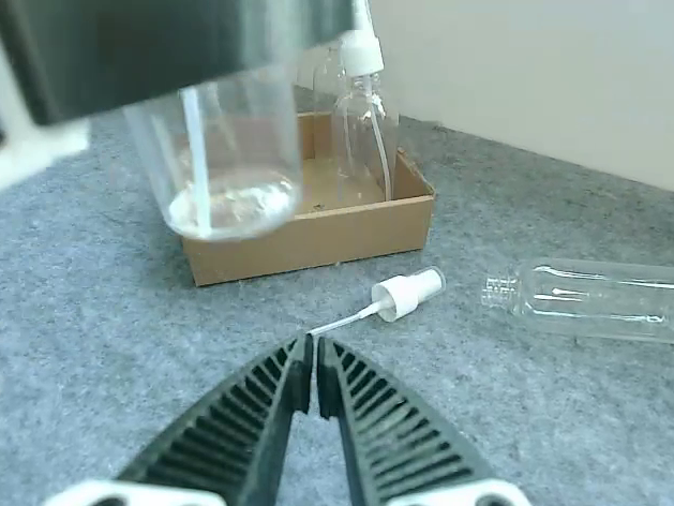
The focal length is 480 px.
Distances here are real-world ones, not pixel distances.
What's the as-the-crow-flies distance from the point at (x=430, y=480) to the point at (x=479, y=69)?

41.2 cm

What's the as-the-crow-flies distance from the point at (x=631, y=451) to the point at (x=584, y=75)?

28.9 cm

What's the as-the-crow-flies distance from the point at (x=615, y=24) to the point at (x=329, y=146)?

22.9 cm

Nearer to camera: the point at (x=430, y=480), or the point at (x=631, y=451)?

the point at (x=430, y=480)

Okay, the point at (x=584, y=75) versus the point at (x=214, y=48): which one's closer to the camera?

the point at (x=214, y=48)

